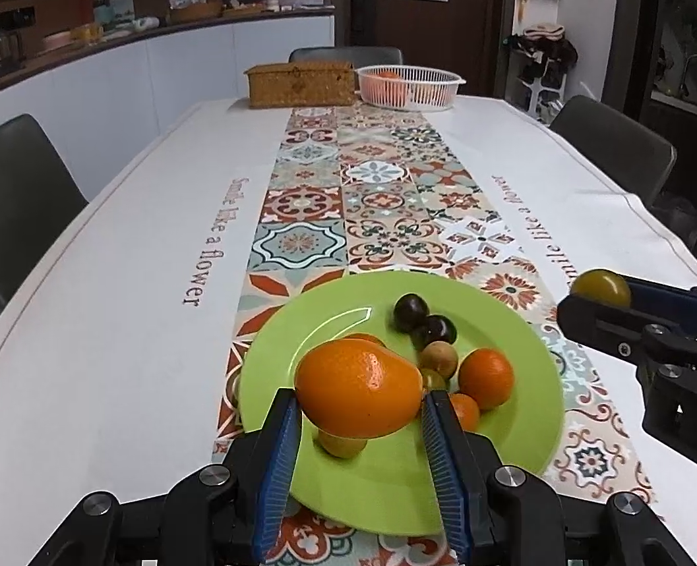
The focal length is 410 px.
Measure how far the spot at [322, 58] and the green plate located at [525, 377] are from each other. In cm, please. 114.1 centimeters.
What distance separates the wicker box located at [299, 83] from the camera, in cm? 86.3 centimeters.
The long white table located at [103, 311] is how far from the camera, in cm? 33.9 centimeters.
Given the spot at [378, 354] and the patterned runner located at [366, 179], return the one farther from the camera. The patterned runner located at [366, 179].
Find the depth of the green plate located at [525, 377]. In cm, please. 25.9 centimeters.
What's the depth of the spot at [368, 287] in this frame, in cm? 33.3 centimeters.
